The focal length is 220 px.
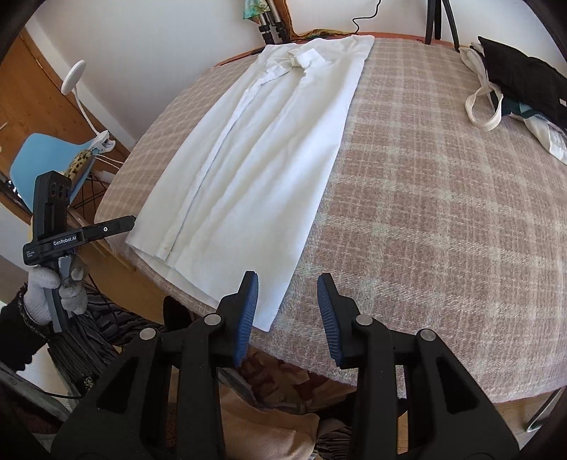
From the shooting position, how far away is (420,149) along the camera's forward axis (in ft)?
0.51

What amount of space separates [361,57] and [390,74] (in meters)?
0.06

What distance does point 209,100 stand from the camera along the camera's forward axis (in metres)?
0.35

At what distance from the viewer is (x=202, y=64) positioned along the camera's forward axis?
0.61 m

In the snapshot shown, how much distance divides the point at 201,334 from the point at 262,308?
0.258 ft

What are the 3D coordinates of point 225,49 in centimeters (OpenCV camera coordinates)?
(-19.4, -58.3, 53.5)

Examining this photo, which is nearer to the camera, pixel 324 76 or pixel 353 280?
pixel 353 280

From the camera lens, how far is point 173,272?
186 mm

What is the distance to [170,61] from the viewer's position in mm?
614

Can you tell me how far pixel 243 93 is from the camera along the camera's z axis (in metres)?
0.29

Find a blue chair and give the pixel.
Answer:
(50, 159)

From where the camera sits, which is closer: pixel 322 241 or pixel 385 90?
pixel 322 241

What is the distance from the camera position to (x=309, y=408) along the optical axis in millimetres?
341

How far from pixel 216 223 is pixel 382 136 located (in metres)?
0.17

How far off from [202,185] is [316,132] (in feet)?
0.41

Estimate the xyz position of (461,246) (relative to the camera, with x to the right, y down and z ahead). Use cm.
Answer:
(11.9, 1.4, 11.2)

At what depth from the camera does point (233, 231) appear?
0.17 m

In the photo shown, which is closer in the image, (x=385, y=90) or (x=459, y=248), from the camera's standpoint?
(x=459, y=248)
